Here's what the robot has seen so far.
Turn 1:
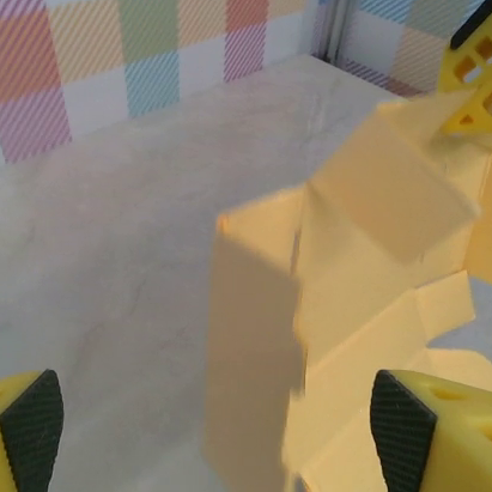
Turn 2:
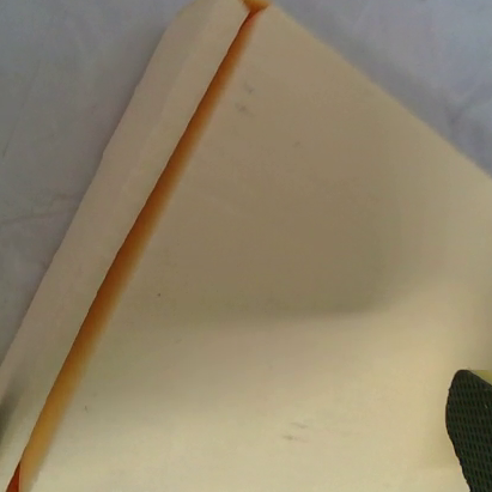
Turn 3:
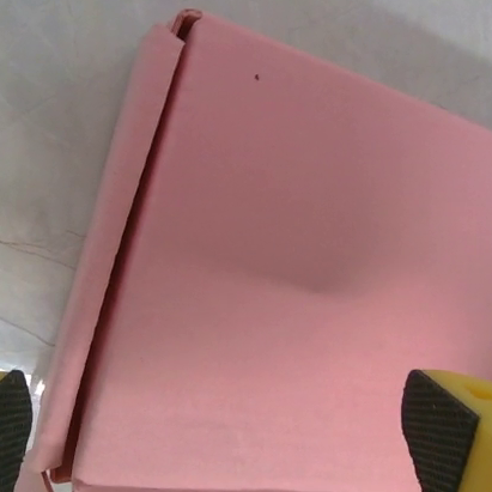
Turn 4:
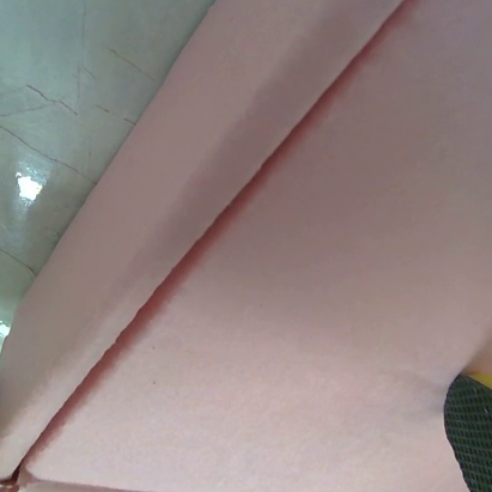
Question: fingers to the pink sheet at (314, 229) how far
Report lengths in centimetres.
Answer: 4.6 centimeters.

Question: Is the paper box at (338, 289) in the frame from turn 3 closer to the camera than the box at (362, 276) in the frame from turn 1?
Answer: Yes.

